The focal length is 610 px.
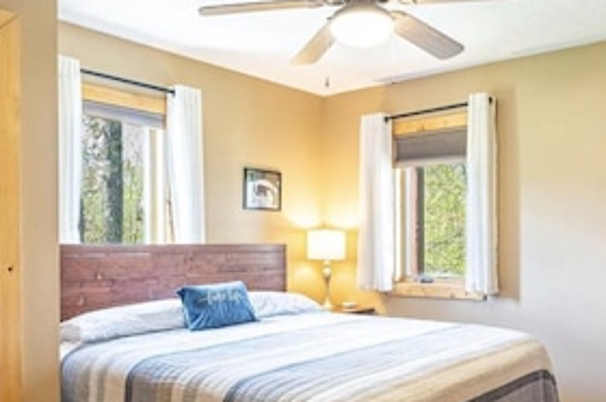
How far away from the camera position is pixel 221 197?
469 centimetres

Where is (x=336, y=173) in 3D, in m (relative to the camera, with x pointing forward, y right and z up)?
(5.49, 0.31, 0.24)

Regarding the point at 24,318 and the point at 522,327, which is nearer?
the point at 24,318

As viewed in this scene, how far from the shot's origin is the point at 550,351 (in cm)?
412

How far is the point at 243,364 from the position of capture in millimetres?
2608

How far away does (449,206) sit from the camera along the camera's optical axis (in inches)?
192

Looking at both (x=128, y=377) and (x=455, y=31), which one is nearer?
(x=128, y=377)

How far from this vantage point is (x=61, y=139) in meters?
3.64

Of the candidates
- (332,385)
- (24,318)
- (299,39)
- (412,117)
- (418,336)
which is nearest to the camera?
(332,385)

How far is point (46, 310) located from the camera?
9.18 feet

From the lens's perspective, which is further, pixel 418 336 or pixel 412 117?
pixel 412 117

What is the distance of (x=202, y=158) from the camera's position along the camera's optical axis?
14.8 feet

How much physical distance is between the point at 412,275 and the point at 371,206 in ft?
2.18

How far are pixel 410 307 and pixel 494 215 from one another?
3.56 feet

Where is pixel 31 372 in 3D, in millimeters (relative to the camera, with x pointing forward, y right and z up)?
(2727, -1167, -747)

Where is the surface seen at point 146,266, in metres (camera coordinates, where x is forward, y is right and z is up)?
(3.96, -0.98, -0.42)

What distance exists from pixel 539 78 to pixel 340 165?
6.18 ft

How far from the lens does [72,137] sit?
3.66 meters

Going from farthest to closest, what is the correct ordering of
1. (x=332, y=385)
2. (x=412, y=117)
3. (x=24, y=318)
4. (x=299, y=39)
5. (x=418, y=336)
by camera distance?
(x=412, y=117) → (x=299, y=39) → (x=418, y=336) → (x=24, y=318) → (x=332, y=385)

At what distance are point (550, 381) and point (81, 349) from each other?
2.45 meters

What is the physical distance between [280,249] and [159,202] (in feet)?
3.73

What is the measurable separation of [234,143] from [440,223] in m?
1.76

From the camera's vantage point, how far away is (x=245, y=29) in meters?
3.86
